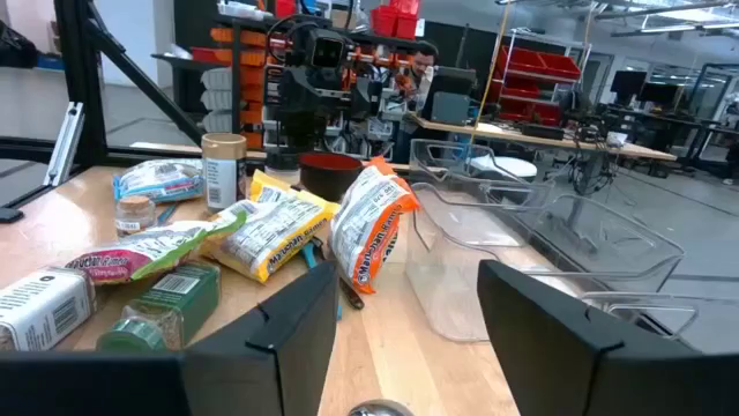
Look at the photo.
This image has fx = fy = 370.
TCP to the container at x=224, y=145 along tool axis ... 0.40 m
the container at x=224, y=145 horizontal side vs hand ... Left
